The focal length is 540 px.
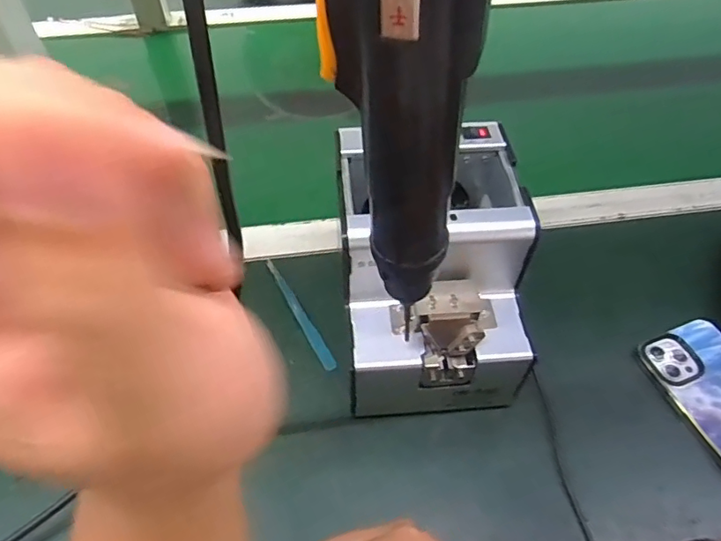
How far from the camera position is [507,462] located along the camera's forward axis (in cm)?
40.2

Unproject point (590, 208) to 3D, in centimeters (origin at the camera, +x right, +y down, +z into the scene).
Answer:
(22.9, -6.2, 53.5)

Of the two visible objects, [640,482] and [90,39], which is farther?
[90,39]

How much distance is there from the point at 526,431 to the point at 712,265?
242 mm

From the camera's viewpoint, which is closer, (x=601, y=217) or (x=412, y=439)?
(x=412, y=439)

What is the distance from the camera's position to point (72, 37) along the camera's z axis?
75.1 cm

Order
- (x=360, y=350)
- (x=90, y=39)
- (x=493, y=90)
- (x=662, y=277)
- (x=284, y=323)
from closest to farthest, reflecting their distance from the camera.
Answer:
(x=360, y=350) → (x=284, y=323) → (x=662, y=277) → (x=90, y=39) → (x=493, y=90)

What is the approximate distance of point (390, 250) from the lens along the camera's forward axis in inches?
8.57

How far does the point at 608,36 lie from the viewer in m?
1.68

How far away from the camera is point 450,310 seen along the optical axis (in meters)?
0.36

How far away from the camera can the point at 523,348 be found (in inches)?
14.63

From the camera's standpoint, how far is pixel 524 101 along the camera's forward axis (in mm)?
1272

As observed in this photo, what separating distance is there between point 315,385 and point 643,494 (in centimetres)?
25.3

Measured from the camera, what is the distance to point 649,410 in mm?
419

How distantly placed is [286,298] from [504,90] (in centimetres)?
101.4

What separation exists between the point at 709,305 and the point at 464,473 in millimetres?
266

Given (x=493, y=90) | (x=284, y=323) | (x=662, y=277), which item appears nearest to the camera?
(x=284, y=323)

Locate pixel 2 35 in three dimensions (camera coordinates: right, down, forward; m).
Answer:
(-0.214, -0.140, 0.321)

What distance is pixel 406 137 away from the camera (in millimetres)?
176

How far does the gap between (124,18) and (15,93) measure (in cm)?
83.0

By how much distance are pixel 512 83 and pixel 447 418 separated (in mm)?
1048

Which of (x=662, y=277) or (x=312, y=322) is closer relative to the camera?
(x=312, y=322)

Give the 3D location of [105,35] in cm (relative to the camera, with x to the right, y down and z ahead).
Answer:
(-36.5, -33.6, 76.8)
